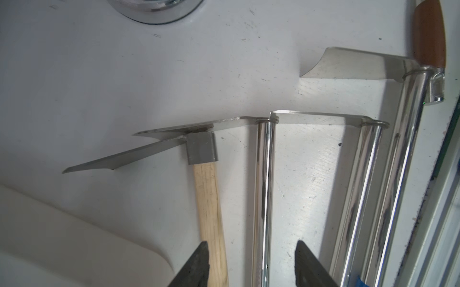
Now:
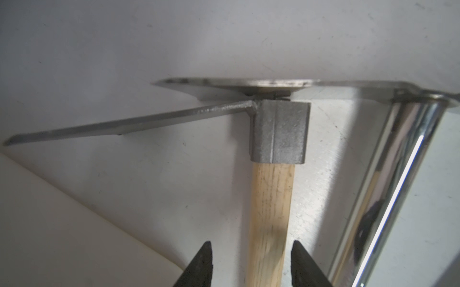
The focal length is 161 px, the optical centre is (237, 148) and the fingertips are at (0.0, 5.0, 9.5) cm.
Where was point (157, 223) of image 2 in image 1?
[141, 226]
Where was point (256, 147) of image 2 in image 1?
[189, 157]
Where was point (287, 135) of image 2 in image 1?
[205, 148]
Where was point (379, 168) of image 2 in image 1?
[258, 160]
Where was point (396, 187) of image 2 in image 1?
[266, 171]
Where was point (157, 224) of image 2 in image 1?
[141, 226]
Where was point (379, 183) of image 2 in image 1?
[260, 169]
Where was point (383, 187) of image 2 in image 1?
[262, 171]
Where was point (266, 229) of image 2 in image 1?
[204, 203]
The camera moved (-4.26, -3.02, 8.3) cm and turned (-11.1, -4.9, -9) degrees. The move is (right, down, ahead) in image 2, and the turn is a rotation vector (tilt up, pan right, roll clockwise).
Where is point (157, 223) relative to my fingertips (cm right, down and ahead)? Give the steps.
Same point in image 1: (141, 226)
Lens distortion: small
Corrected for the turn = (141, 226) rotated by (11.1, 4.9, 9) degrees = (156, 175)
Shift in y = 175 - 223 = -48 px
Pixels from centre = 175 - 148 = 27 px
Depth = (focal length × move down - pixels from centre × move ahead) / shift = (161 × (-3.02) - 27 × 8.3) / (-48) = (-486.22 - 224.1) / (-48) = -710.32 / (-48) = 14.8 cm
Right of the camera ≈ -7.4 cm
Down from the camera ≈ 6.5 cm
Offset = (right, down, depth) - fingertips = (-7.4, 6.5, 14.8) - (0.0, 5.0, 9.5) = (-7.4, 1.5, 5.3) cm
Is that point where the fingertips would close? no
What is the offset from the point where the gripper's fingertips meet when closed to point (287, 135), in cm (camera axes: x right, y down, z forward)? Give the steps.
Same point in image 1: (205, 148)
Lens distortion: small
Corrected for the turn = (205, 148) rotated by (11.1, 4.9, 9) degrees = (221, 113)
Shift in x = 221 - 287 = -66 px
Pixels from centre = 221 - 237 = -16 px
Depth = (focal length × move right - pixels from centre × move ahead) / shift = (161 × (-4.26) - (-16) × 8.3) / (-66) = (-685.86 - (-132.8)) / (-66) = -553.06 / (-66) = 8.4 cm
Right of the camera = (x - centre x) × depth / focal length = (287 - 237) × 8.4 / 161 = 2.6 cm
Down from the camera = (y - centre y) × depth / focal length = (135 - 148) × 8.4 / 161 = -0.7 cm
Offset = (right, down, depth) - fingertips = (2.6, -0.7, 8.4) - (0.0, 5.0, 9.5) = (2.6, -5.7, -1.1) cm
Is that point where the fingertips would close? no
